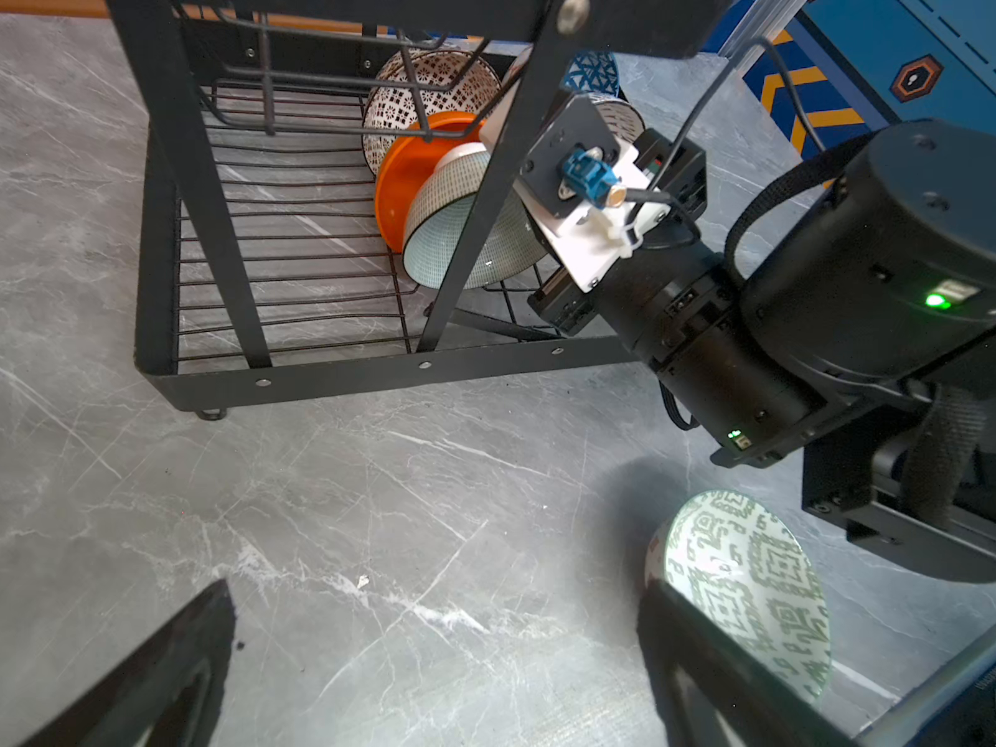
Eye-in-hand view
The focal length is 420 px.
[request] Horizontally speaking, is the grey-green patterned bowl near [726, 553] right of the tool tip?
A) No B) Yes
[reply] B
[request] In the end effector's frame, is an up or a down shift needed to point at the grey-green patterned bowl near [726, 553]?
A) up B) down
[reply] B
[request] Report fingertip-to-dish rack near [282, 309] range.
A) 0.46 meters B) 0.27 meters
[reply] B
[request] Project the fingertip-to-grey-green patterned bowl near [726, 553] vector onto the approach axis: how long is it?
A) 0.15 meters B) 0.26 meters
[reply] A
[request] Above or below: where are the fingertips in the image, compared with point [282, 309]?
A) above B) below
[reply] B
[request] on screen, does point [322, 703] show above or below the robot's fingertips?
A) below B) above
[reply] A
